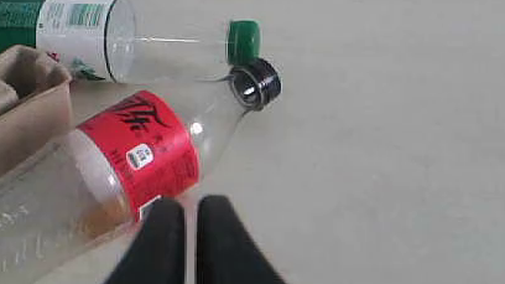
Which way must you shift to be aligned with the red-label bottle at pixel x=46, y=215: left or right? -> left
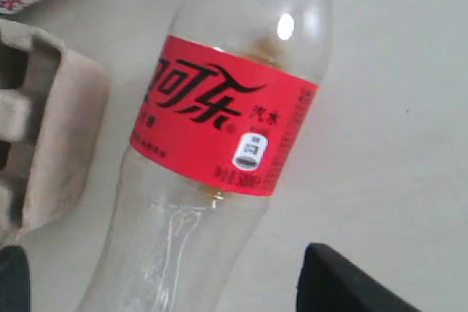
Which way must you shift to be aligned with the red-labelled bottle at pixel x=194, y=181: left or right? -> right
